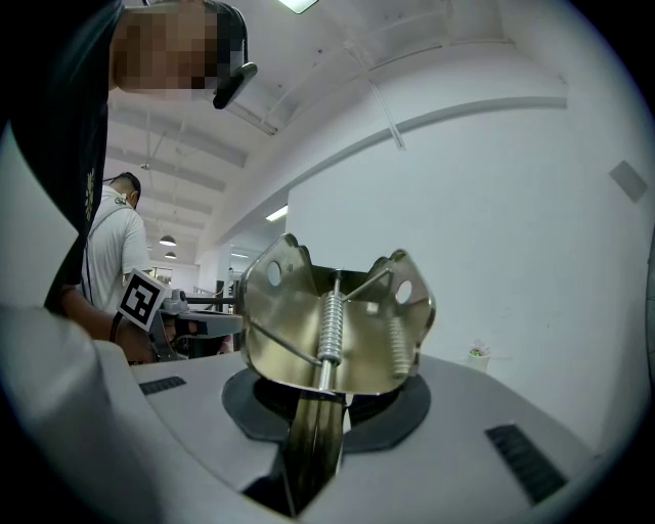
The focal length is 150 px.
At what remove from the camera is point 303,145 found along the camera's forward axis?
129.2 centimetres

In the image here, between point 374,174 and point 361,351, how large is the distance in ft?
3.17

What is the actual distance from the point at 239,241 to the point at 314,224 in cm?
433.8

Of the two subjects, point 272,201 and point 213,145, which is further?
point 213,145

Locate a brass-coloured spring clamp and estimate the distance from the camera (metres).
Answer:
(332, 317), 0.100 metres

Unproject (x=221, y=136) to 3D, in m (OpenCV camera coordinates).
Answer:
(-1.912, -2.205, 1.942)

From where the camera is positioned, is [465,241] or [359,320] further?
[465,241]

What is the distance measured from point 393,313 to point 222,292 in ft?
11.94

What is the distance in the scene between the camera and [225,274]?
13.167 ft

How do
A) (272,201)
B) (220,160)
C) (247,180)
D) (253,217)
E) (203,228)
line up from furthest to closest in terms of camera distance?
1. (203,228)
2. (220,160)
3. (247,180)
4. (253,217)
5. (272,201)

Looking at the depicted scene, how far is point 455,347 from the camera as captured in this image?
0.46 meters

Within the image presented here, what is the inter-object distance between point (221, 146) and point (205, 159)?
27.84 inches

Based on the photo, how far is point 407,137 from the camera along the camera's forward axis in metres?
0.70

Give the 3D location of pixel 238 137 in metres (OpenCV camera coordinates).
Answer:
(-1.594, -2.174, 2.045)

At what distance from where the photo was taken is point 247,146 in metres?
2.28

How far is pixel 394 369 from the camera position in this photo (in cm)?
6.7

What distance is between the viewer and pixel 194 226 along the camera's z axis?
15.548 feet

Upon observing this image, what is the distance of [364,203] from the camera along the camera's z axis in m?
0.84
